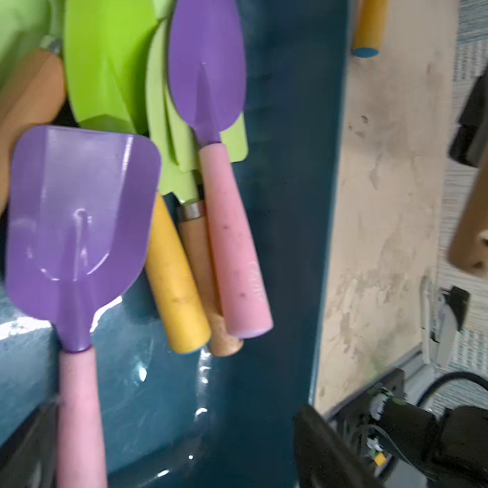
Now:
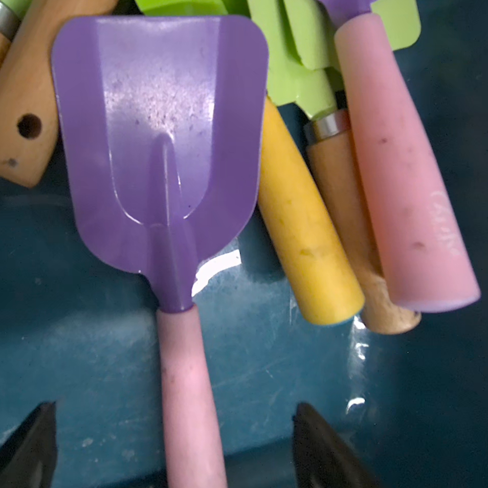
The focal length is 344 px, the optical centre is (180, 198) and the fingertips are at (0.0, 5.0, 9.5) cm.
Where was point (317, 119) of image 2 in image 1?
[186, 205]
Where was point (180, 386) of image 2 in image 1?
[77, 414]
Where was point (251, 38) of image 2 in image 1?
[151, 153]
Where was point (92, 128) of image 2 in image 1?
[32, 207]
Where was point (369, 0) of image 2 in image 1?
[219, 130]
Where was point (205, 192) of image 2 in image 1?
[106, 257]
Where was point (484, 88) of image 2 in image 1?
[278, 195]
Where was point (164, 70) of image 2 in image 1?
[93, 169]
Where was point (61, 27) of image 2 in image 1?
[23, 132]
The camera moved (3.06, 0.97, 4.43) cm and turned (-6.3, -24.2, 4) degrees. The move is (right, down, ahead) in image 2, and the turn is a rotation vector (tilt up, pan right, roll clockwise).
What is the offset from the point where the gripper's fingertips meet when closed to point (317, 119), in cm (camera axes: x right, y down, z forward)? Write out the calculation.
In image 1: (186, 205)
Lens distortion: small, but non-square pixels can throw off triangulation
Estimated depth: about 14.3 cm
Right of the camera: about 5.7 cm
Down from the camera: about -3.1 cm
From the fingertips = (right, down, depth) - fingertips = (5.7, -3.1, 14.3) - (0.0, 5.0, 9.5) = (5.7, -8.1, 4.8) cm
Between the fingers? no
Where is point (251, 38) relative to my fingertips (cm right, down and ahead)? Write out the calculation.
In image 1: (151, 153)
Lens distortion: small
Without the rotation = (151, 153) rotated by (6.3, 24.2, -4) degrees = (297, 107)
Parallax in y = 107 - 38 = 69 px
Pixels from centre = 107 - 198 = -91 px
Depth = (focal length * move down - pixels from centre * move ahead) / parallax = (344 * 0.97 - (-91) * 4.43) / 69 = (333.68 - (-403.13)) / 69 = 736.81 / 69 = 10.7 cm
Right of the camera: about 2.2 cm
Down from the camera: about -4.7 cm
From the fingertips = (right, down, depth) - fingertips = (2.2, -4.7, 10.7) - (0.0, 5.0, 9.5) = (2.2, -9.7, 1.2) cm
Between the fingers? no
